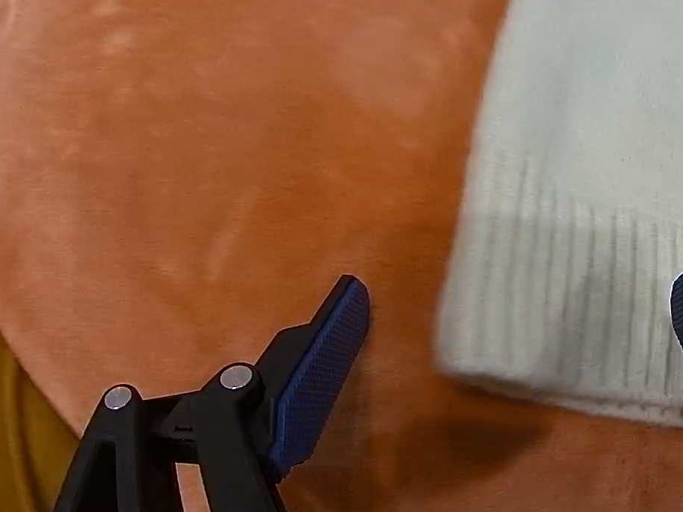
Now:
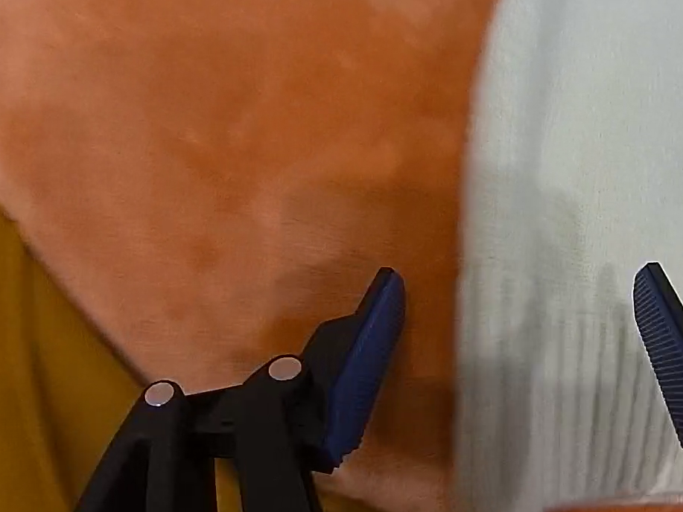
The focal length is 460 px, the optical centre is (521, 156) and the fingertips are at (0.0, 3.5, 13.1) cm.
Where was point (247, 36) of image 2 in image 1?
[219, 141]
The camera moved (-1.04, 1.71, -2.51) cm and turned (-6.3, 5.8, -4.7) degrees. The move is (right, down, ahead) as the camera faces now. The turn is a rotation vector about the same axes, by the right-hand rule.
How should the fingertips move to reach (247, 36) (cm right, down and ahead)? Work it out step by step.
In image 1: (219, 141)
Lens distortion: significant, but it mostly cancels in the depth
Corrected for the turn = (219, 141) rotated by (6.3, -5.8, 4.7) degrees = (147, 58)
Shift in x = 147 - 247 = -100 px
Pixels from centre = 147 - 521 = -374 px
Depth = (focal length · move right - pixels from centre · move ahead) / shift = (460 · (-1.04) - (-374) · (-2.51)) / (-100) = (-478.4 - 938.74) / (-100) = -1417.14 / (-100) = 14.2 cm
Right of the camera ≈ -10.0 cm
Down from the camera ≈ -4.4 cm
Offset = (right, down, depth) - fingertips = (-10.0, -4.4, 14.2) - (0.0, 3.5, 13.1) = (-10.0, -7.9, 1.1) cm
Between the fingers? no
